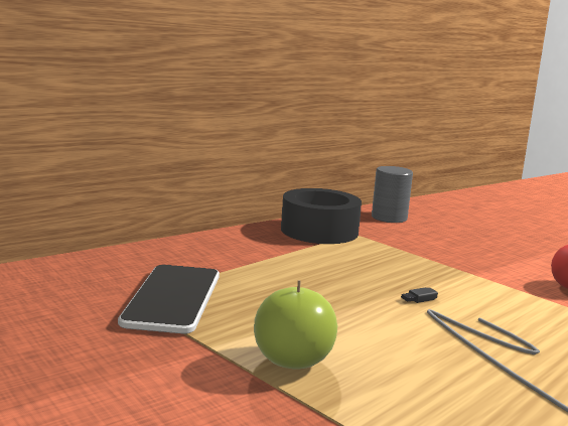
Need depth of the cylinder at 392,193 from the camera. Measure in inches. around 40.4 inches
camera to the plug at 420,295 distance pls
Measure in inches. around 29.4 inches
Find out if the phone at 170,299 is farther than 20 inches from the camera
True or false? true
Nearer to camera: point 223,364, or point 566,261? point 223,364
